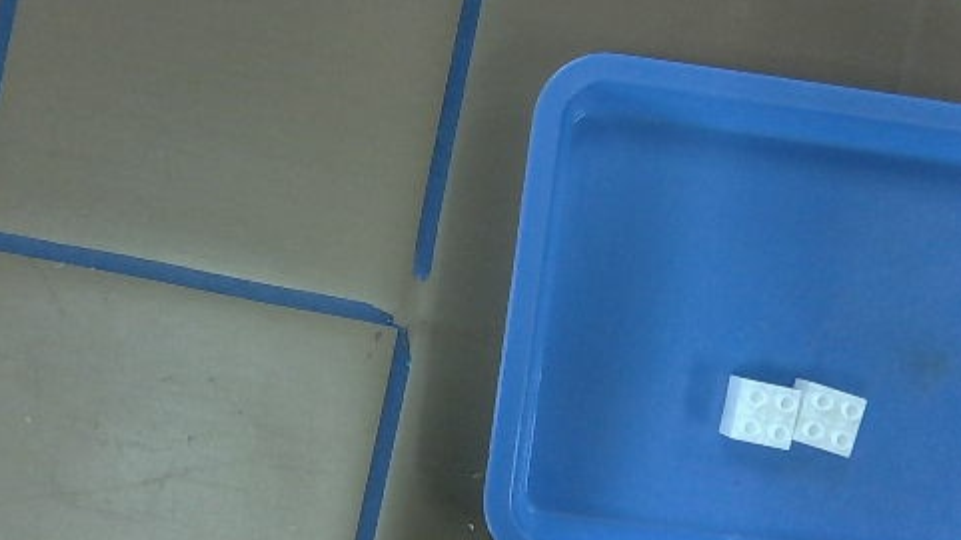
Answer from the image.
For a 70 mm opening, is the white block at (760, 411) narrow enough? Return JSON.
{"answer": true}
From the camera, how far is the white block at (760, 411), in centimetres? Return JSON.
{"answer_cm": 48.1}
